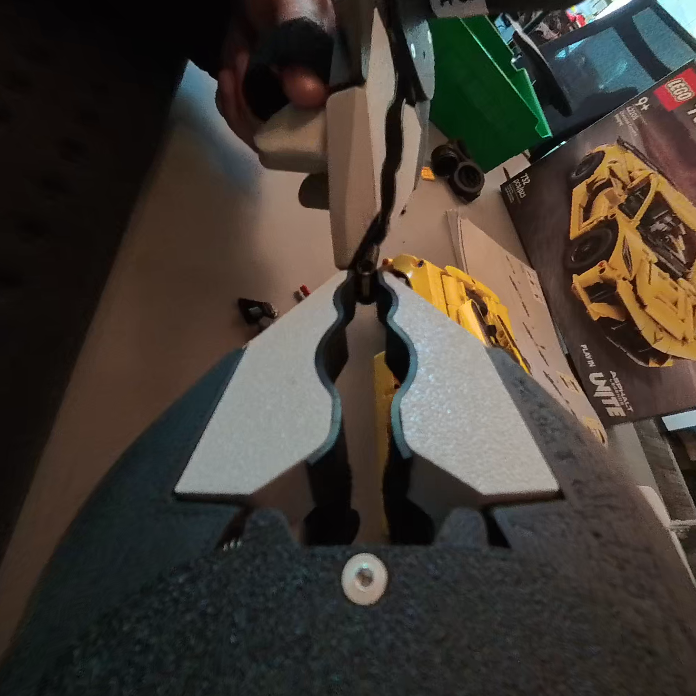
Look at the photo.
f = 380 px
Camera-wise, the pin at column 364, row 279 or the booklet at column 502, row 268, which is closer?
Between the pin at column 364, row 279 and the booklet at column 502, row 268, the one that comes first in depth is the pin.

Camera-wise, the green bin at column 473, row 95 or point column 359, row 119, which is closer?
Between the green bin at column 473, row 95 and point column 359, row 119, the one that comes first in depth is point column 359, row 119.

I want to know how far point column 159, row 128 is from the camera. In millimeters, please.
The z-distance from the camera to point column 159, row 128 is 202 mm.

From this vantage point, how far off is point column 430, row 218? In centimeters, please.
Point column 430, row 218 has a depth from the camera of 38.8 cm.

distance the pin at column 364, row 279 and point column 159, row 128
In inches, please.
A string stretched from the pin at column 364, row 279 to point column 159, row 128 would measure 6.0 in.

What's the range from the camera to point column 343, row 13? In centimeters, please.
The camera sees point column 343, row 13 at a depth of 13.1 cm.

